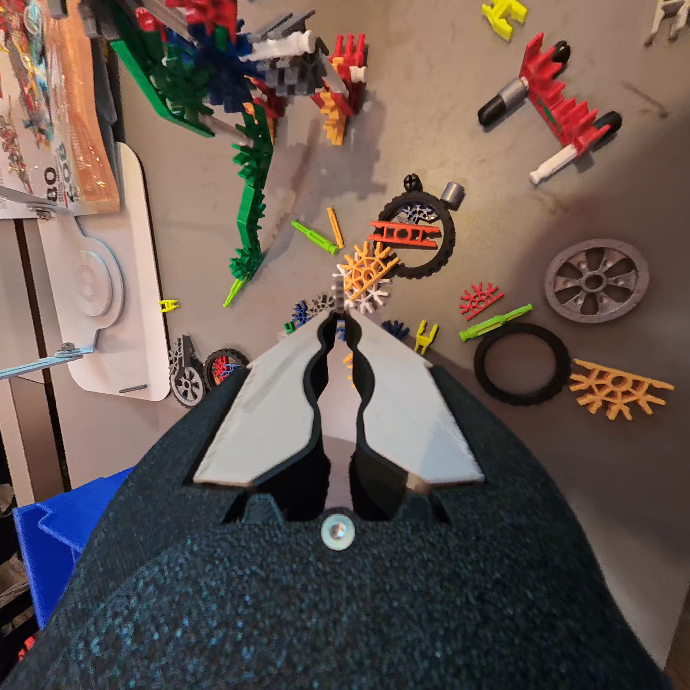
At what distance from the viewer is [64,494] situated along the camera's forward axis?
0.230 meters

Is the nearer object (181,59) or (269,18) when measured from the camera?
(181,59)

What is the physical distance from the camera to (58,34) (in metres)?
0.222

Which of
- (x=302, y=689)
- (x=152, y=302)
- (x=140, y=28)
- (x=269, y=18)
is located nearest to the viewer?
(x=302, y=689)

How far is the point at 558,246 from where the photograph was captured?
0.477 ft

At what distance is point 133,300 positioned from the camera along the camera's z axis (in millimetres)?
270

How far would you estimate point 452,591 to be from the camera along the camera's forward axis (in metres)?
0.045

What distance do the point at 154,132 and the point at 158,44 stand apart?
0.563 feet

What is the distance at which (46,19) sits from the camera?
0.747 feet

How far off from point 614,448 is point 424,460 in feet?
0.486

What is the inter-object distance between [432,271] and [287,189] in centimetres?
11.2

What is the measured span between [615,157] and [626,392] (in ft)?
0.357

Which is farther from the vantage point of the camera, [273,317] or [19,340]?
[19,340]

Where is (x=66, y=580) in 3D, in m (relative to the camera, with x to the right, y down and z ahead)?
(-0.228, 0.192, 0.241)

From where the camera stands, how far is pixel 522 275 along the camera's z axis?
0.504 feet

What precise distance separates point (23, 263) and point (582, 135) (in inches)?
20.43

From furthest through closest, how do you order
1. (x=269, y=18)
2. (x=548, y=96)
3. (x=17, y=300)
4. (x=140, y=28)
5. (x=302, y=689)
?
1. (x=17, y=300)
2. (x=269, y=18)
3. (x=548, y=96)
4. (x=140, y=28)
5. (x=302, y=689)

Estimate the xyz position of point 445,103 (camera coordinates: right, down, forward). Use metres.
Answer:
(0.052, -0.126, 0.152)

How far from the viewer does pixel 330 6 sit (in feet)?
0.539

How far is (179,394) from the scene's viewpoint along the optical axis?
26.6 cm

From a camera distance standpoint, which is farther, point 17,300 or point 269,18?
point 17,300

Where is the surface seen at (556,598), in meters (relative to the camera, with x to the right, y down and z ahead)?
(0.031, 0.037, 0.044)

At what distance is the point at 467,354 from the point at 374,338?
8.5cm
